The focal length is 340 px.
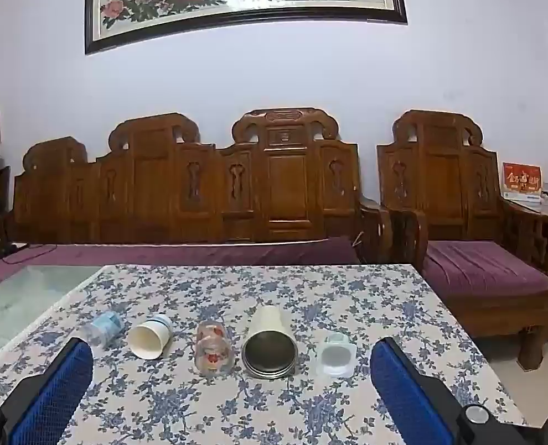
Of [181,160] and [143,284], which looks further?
[181,160]

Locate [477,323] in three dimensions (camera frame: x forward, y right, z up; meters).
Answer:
(1.042, 0.751, -0.344)

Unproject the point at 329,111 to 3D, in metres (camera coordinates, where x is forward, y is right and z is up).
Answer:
(1.642, 0.288, 0.559)

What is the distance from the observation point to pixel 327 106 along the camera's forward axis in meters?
1.64

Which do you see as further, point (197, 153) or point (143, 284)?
point (197, 153)

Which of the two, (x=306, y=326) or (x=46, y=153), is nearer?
(x=306, y=326)

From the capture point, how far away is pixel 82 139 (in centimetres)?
176.0

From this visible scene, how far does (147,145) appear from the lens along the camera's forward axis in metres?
1.71

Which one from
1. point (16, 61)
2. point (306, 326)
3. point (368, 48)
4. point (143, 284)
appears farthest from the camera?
point (16, 61)

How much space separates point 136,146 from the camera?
1710mm

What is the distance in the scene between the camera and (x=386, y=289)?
0.83 metres

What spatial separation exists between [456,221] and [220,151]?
1256 mm

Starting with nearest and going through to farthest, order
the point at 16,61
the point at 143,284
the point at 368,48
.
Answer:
the point at 143,284, the point at 368,48, the point at 16,61

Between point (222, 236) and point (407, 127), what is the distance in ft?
3.58

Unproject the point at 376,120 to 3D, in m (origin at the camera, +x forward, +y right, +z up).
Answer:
(1.630, 0.526, 0.521)

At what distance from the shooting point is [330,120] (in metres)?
1.62

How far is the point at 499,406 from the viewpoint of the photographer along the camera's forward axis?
1.272ft

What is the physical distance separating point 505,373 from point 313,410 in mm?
1080

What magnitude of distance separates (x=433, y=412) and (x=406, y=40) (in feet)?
6.22

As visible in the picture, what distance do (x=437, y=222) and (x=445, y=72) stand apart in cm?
80.3

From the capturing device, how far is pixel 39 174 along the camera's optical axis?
1761mm

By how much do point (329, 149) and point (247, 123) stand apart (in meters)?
0.43

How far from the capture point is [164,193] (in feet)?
5.58
